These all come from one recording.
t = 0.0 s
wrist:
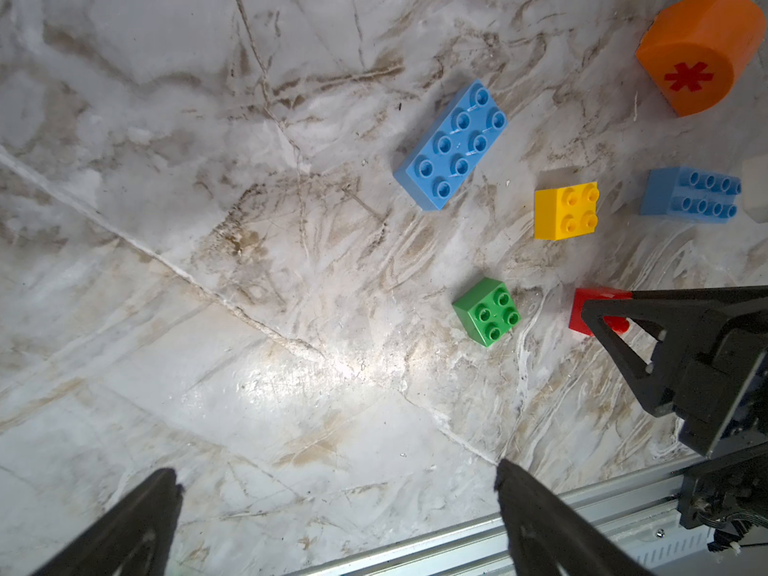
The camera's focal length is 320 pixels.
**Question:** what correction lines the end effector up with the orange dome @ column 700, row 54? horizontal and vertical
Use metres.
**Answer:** 0.225 metres right / 0.124 metres up

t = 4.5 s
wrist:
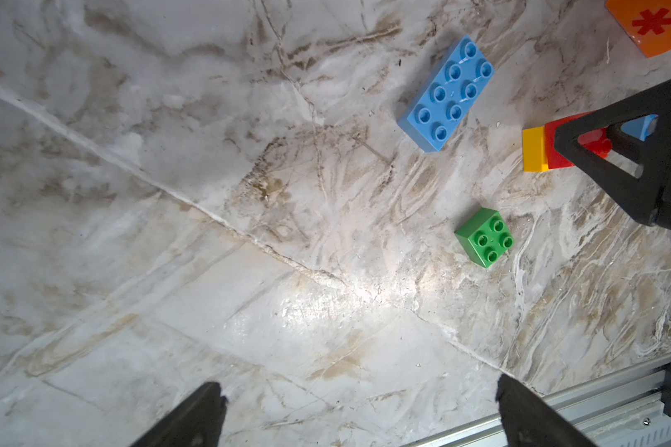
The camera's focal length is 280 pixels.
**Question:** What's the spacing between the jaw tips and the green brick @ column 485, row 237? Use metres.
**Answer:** around 0.160 metres

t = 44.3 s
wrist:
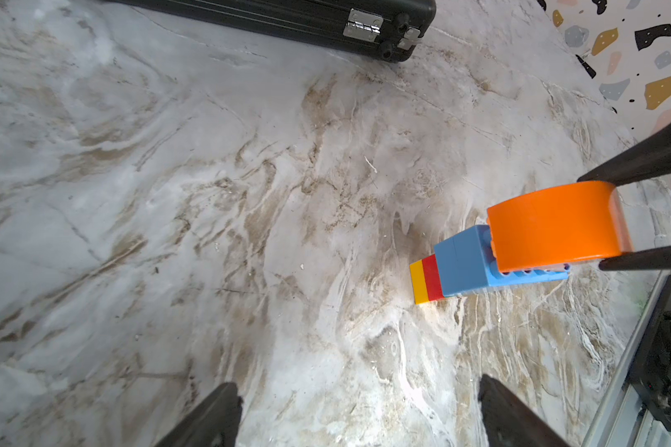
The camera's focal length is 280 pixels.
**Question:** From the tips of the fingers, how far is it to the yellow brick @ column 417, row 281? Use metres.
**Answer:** around 0.141 metres

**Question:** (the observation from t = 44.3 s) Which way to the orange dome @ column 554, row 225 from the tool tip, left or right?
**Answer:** right

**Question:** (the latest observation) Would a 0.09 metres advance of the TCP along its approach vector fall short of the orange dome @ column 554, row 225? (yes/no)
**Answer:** no

